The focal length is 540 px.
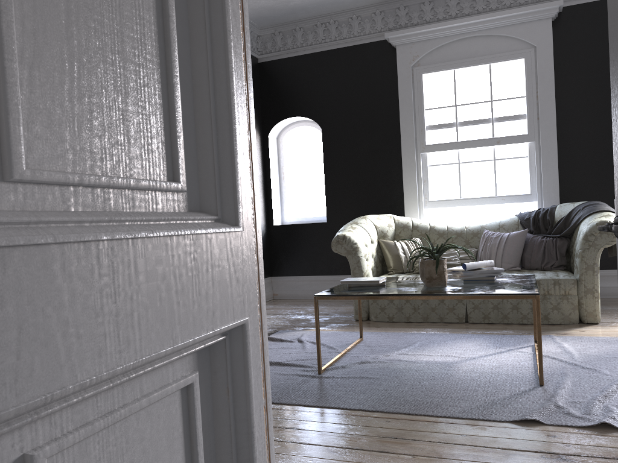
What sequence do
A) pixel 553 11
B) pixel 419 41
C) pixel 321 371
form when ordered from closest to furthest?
pixel 321 371 → pixel 553 11 → pixel 419 41

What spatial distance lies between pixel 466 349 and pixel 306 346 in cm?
131

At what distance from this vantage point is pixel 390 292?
143 inches

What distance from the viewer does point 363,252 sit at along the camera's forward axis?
5.74 metres

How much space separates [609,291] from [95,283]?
6810mm

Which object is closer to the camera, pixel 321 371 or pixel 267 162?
pixel 321 371

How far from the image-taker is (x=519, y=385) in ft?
10.6

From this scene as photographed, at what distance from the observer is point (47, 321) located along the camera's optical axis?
56 centimetres

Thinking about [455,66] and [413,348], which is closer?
[413,348]

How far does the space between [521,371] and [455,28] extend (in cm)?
466

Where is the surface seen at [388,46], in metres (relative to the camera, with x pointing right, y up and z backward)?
(1.06, 2.61, -7.10)

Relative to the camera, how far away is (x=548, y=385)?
3.21m

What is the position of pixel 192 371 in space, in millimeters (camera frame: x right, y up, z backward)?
(-189, -209, -867)

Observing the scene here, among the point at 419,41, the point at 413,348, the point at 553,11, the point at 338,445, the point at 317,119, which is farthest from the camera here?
the point at 317,119

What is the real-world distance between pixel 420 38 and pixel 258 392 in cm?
662

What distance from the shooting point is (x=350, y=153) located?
24.2ft

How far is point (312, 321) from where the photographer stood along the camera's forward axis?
5.84m

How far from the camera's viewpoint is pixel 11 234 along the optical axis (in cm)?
53

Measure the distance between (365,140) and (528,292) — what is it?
14.4ft

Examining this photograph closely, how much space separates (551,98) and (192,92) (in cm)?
636

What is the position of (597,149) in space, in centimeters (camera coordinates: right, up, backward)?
(339, 109, -628)

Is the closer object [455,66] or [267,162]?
[455,66]

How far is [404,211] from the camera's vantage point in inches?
281
